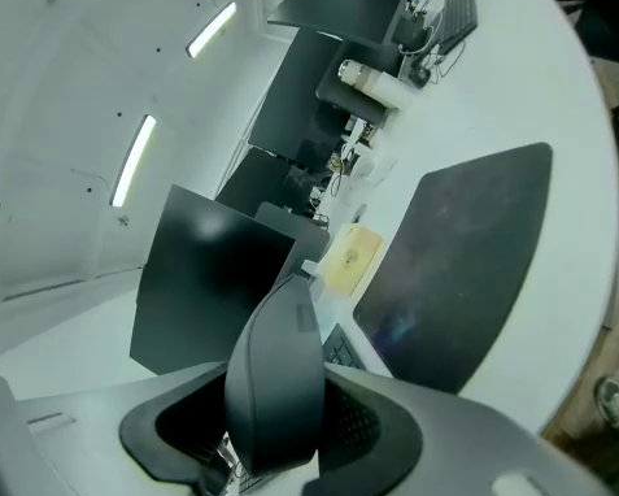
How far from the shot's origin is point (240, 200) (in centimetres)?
89.2

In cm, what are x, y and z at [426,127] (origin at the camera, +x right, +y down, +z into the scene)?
(23.6, -23.5, 34.6)

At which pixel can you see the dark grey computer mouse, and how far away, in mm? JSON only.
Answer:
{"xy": [274, 383], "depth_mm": 69}

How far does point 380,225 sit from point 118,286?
331.8 cm

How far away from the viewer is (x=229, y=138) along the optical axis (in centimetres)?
297.4

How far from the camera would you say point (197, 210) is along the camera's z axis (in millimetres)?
374

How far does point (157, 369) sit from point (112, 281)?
9.615 feet

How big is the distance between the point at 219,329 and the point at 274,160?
82.6 centimetres

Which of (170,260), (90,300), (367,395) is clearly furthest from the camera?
(90,300)

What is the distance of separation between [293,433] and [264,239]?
0.355m

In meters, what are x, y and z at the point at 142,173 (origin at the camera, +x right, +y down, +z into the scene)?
(-2.461, -1.232, 2.244)

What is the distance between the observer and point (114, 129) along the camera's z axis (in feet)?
5.215

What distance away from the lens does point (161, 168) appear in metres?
2.551

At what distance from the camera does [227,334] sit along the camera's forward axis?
0.404 m

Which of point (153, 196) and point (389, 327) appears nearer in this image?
point (389, 327)

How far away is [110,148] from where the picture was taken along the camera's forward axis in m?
1.650

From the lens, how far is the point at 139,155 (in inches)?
67.60

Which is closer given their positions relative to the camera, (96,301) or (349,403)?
(349,403)
